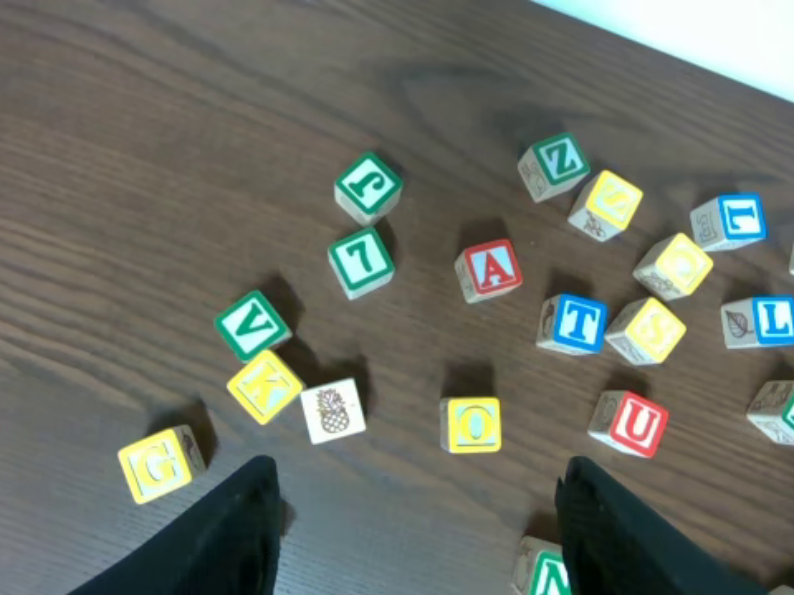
(1) If the photo is cropped starting at the upper edge, would the yellow-faced cube at (x=674, y=266) be removed before the pineapple-picture cube at (x=330, y=402)?
Solution: yes
(2) Suppose someone at the camera is told the yellow-faced cube at (x=674, y=266) is leftward of the yellow cube at (x=267, y=385). Were they told the truth?
Solution: no
(3) Leave the leftmost of the two items and take the other. Which one gets taken, the yellow cube at (x=267, y=385) or the yellow-faced cube at (x=674, y=266)?
Solution: the yellow-faced cube
(4) To measure how far the pineapple-picture cube at (x=330, y=402) is from the gripper, holding the tape's zero end at the gripper, which way would the tape run as seen from the camera, right or left?
Solution: left
